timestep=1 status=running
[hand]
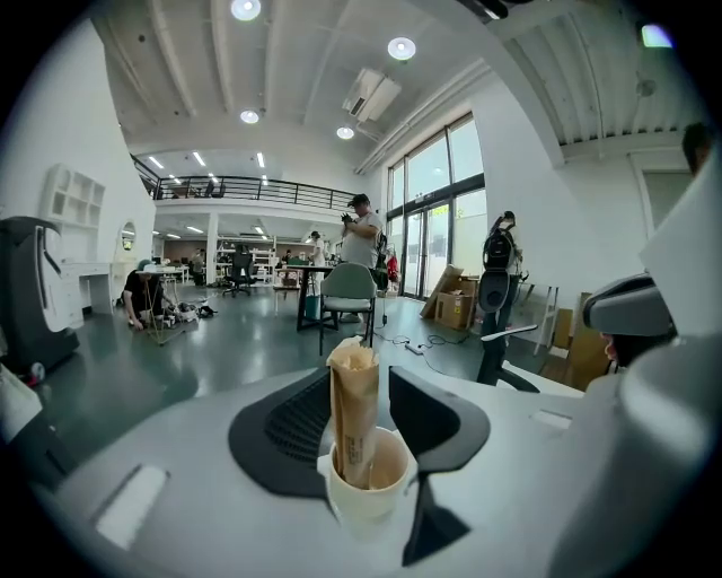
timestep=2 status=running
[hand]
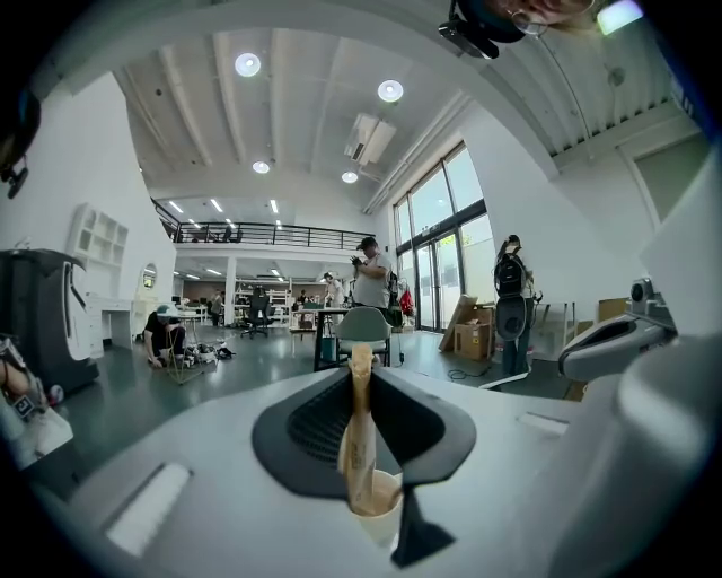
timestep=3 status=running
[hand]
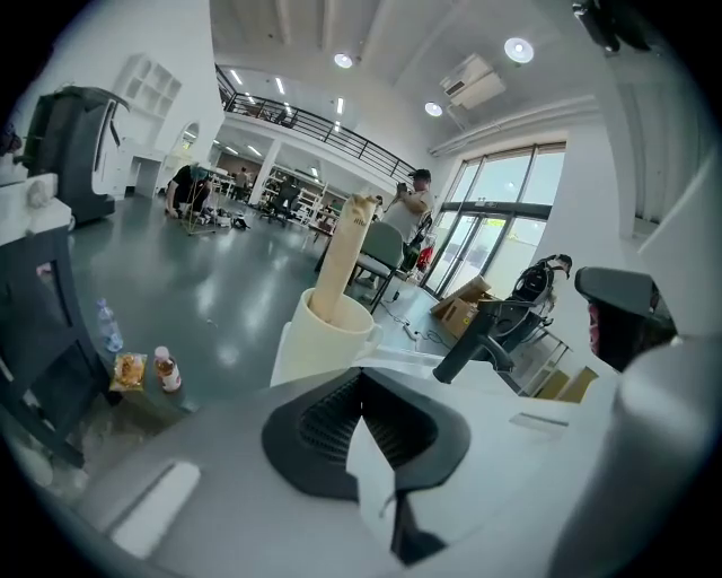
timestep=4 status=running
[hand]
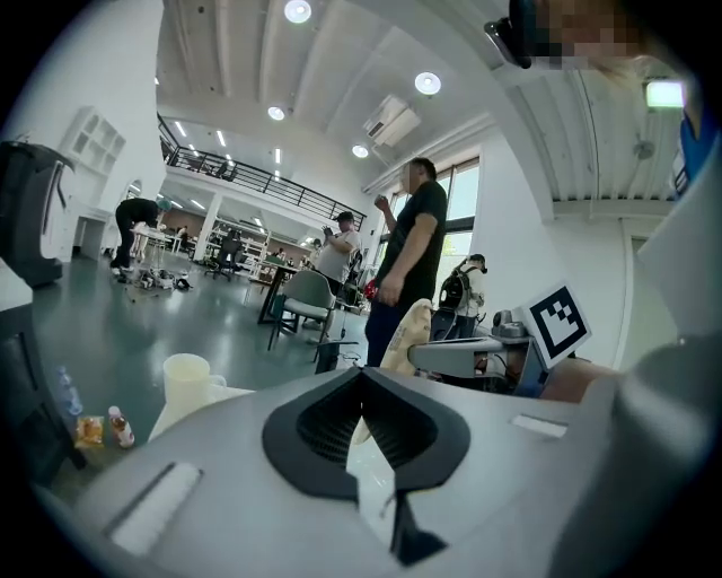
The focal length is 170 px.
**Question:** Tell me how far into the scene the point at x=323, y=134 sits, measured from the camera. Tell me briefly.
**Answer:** 5.29 metres.

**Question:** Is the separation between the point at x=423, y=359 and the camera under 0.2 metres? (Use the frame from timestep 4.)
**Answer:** yes

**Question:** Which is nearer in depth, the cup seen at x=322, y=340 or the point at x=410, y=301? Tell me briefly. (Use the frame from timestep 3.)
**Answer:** The cup seen at x=322, y=340, by the look of it.

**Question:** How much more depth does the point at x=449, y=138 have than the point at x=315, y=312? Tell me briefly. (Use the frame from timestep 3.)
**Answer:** 4.56 metres.

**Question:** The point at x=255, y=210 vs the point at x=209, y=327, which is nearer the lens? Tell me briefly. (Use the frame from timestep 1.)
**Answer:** The closer one is the point at x=209, y=327.

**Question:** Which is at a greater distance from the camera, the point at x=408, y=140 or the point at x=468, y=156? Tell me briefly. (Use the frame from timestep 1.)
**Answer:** I'd go with the point at x=408, y=140.

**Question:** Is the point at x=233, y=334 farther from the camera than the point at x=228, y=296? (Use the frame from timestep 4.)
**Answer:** no

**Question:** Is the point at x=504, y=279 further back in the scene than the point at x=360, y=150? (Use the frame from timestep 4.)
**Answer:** no

